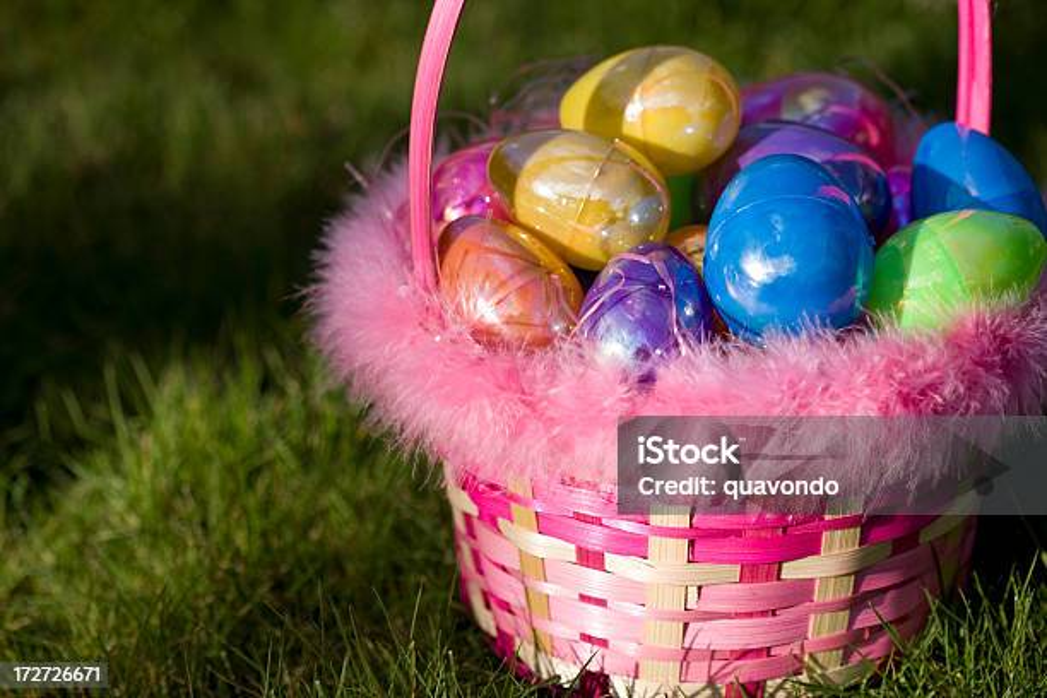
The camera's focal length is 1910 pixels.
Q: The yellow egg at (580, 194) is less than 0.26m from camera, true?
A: No.
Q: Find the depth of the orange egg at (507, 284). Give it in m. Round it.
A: 0.52
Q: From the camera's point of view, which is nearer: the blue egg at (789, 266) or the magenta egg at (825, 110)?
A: blue egg
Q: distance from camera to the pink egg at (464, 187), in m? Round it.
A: 0.57
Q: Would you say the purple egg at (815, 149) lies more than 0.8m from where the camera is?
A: No.
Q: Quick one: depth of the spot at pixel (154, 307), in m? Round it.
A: 0.76
